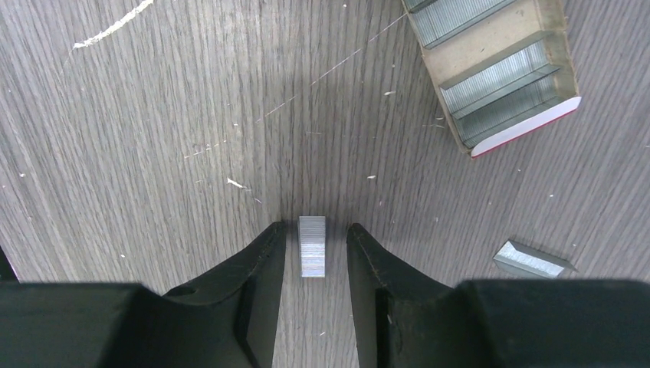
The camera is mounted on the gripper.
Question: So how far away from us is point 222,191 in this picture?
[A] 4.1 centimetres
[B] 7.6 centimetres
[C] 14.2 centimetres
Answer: C

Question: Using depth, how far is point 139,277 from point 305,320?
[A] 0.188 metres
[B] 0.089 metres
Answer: B

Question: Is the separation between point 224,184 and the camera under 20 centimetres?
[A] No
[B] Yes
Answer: B

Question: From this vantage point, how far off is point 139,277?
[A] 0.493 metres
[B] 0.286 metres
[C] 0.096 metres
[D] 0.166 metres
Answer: D

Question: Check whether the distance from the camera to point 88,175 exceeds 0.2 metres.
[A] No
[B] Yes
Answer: A

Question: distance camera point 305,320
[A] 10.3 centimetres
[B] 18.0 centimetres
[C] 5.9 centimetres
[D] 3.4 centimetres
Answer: B

